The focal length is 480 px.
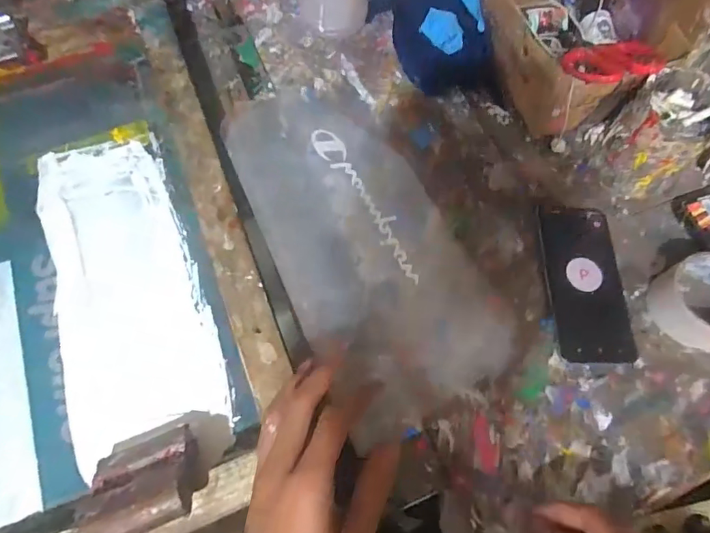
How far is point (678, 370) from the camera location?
43.6 centimetres

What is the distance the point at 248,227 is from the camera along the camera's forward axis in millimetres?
452

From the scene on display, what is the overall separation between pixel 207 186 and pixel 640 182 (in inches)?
17.29

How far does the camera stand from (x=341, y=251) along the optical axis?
471 millimetres

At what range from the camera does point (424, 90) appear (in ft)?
1.840

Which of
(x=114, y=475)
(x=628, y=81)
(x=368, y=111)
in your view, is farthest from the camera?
(x=368, y=111)

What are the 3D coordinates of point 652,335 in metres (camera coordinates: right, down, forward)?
(0.284, 0.066, 0.454)

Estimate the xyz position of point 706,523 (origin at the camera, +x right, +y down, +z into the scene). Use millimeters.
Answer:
(351, 256, 473)

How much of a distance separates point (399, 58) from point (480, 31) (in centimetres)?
9.6

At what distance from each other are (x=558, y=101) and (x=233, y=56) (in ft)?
1.228

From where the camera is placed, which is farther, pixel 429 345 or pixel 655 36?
pixel 655 36

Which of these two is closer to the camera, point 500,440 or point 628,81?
point 500,440

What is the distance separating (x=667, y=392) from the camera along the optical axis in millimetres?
427

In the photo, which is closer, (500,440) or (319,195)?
(500,440)

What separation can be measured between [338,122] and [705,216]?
0.393 metres

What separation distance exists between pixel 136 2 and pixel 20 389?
16.51 inches

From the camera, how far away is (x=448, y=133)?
531 millimetres

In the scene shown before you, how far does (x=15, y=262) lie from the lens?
0.482 m

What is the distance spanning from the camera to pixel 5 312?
46.0 centimetres

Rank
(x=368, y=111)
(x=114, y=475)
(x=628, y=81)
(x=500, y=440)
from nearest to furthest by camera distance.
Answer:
(x=114, y=475) < (x=500, y=440) < (x=628, y=81) < (x=368, y=111)

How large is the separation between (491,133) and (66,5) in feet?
1.631

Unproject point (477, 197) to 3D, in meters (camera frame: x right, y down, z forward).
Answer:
(0.129, -0.072, 0.505)

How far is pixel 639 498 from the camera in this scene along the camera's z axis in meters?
0.398
